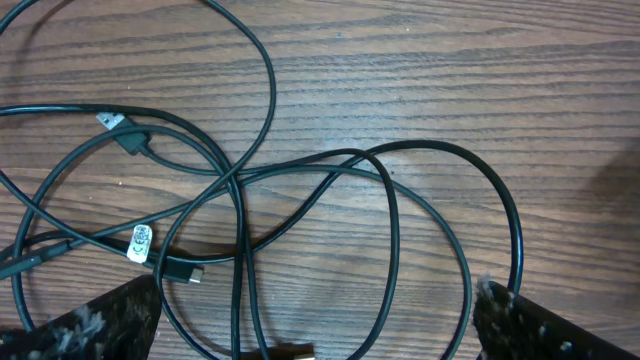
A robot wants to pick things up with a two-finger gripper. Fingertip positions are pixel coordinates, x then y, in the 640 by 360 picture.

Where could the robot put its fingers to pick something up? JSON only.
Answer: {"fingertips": [[453, 199], [540, 214]]}

